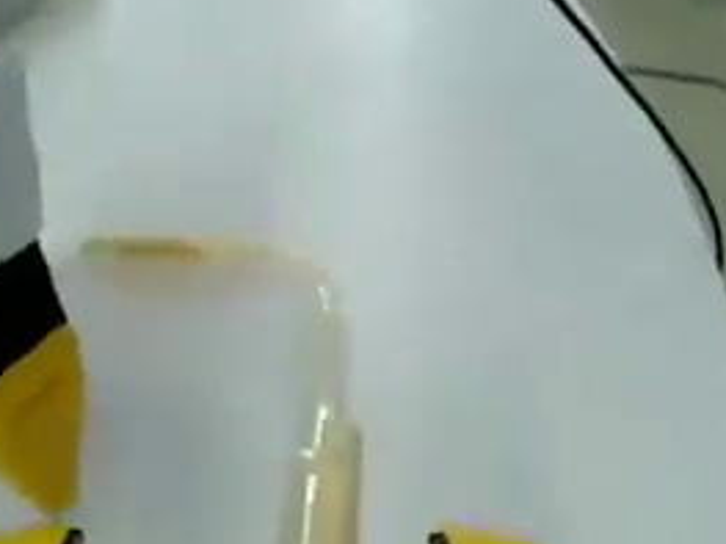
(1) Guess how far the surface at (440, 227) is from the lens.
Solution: 27.6 cm.
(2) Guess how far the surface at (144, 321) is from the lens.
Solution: 24.3 cm.
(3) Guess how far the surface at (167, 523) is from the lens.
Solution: 18.7 cm.
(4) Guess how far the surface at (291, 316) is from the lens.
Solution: 24.5 cm.
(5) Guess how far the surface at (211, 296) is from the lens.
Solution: 25.1 cm.
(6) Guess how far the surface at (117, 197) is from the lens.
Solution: 29.4 cm.
